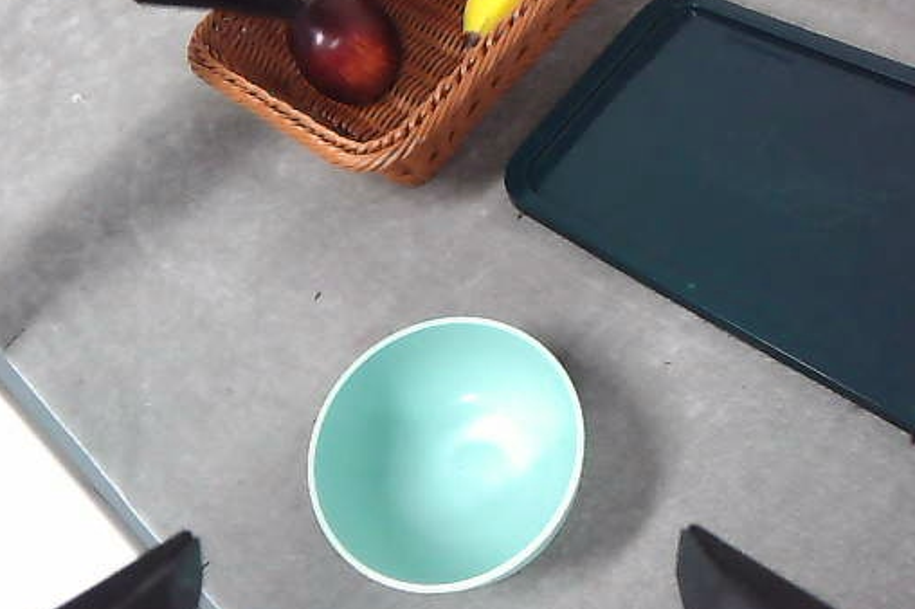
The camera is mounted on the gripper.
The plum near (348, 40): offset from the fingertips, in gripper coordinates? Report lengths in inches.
left by 2.0 / up by 2.9 / forward by 15.5
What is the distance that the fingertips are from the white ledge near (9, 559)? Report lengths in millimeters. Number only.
418
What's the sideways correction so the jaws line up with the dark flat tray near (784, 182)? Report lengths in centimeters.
right by 16.8
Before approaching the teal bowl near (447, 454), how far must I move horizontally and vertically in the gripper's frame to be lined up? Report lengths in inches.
right by 0.1 / down by 4.5
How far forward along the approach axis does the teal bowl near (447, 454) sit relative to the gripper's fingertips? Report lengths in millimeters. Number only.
248
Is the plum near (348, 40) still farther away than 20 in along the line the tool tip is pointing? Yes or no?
No.
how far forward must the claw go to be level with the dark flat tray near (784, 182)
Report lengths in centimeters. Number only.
29.8
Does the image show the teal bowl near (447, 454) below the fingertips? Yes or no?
No.
